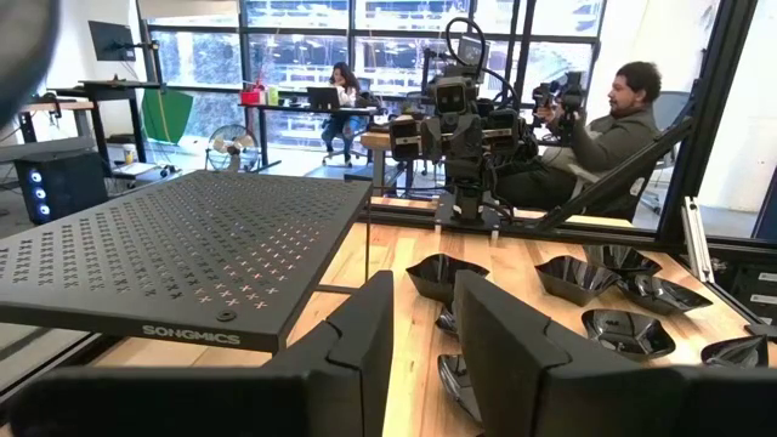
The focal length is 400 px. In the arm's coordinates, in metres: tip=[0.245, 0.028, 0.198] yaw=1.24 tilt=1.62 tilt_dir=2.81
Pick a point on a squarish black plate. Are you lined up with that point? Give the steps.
Squarish black plate: at (629, 333)
Spot straight below the gripper: below the picture
Error right in the picture ≈ 0.257 m
Error up in the picture ≈ 0.283 m
Picture right, in the arm's axes = (cos(yaw), sin(yaw)) = (cos(1.24), sin(1.24)) = (0.325, 0.946)
Picture up, in the arm's axes = (-sin(yaw), cos(yaw)) = (-0.946, 0.325)
Move = error right * picture right + error up * picture up = 0.257 * (0.325, 0.946) + 0.283 * (-0.946, 0.325) = (-0.184, 0.335) m
Target = tip + move = (0.245, 0.028) + (-0.184, 0.335) = (0.061, 0.363) m
Length of the move = sqrt((-0.184)^2 + 0.335^2) = 0.382 m
Lined up (within 0.02 m)? 0.382 >= 0.02, so no
